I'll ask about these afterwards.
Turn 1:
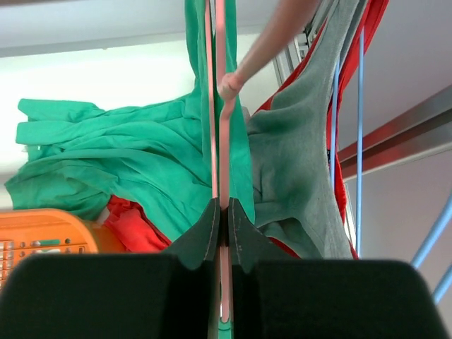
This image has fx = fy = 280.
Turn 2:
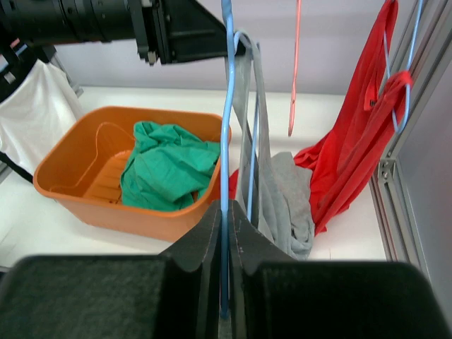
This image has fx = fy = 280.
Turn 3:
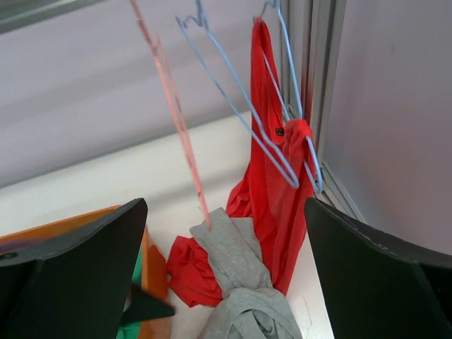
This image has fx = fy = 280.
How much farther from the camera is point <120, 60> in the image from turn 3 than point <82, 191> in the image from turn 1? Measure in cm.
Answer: 19.2 cm
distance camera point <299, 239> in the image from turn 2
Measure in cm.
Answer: Approximately 52.9 cm
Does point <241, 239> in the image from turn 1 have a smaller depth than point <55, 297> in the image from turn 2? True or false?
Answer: False
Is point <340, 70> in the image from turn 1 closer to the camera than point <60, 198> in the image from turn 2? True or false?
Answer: True
